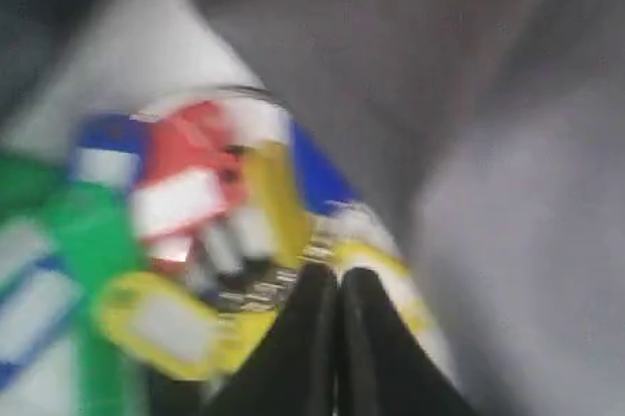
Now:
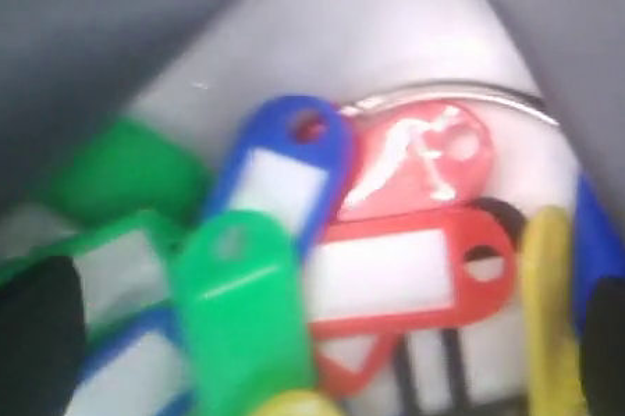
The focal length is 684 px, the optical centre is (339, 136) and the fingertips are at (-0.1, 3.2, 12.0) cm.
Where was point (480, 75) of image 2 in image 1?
[226, 81]
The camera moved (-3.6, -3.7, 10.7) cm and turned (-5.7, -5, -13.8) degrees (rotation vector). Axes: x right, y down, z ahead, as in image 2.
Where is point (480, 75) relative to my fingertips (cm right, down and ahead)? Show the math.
Match in image 1: (226, 81)
Lens distortion: small
With the camera's turn undone = (226, 81) rotated by (5.7, 5, 13.8) degrees = (309, -5)
Parallax in x = 309 − 480 = -171 px
Pixels from centre = 309 − 339 = -30 px
Depth = (focal length × move right − pixels from centre × move ahead) / parallax = (684 × (-3.6) − (-30) × 10.7) / (-171) = (-2462.4 − (-321)) / (-171) = -2141.4 / (-171) = 12.5 cm
Right of the camera = (x − centre x) × depth / focal length = (480 − 339) × 12.5 / 684 = 2.6 cm
Down from the camera = (y − centre y) × depth / focal length = (75 − 136) × 12.5 / 684 = -1.1 cm
Offset = (right, down, depth) − fingertips = (2.6, -1.1, 12.5) − (-0.1, 3.2, 12.0) = (2.7, -4.3, 0.5) cm
Would closing now pinch that exact spot? no
